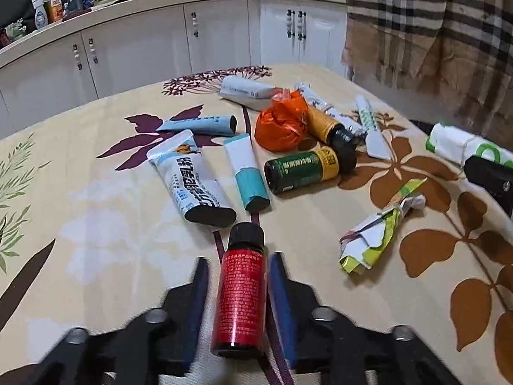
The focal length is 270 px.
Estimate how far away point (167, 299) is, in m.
0.09
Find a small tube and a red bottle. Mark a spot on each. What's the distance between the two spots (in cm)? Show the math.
Small tube: at (238, 146), depth ≈ 22.1 cm
Red bottle: at (238, 323), depth ≈ 10.2 cm
Difference across the image ≈ 9.5 cm
Depth difference = 22.1 - 10.2 = 11.9 cm
Total distance = √(difference across the image² + depth difference²) = √(9.5² + 11.9²) = 15.2 cm
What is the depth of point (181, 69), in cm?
108.2
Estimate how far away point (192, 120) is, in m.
0.25
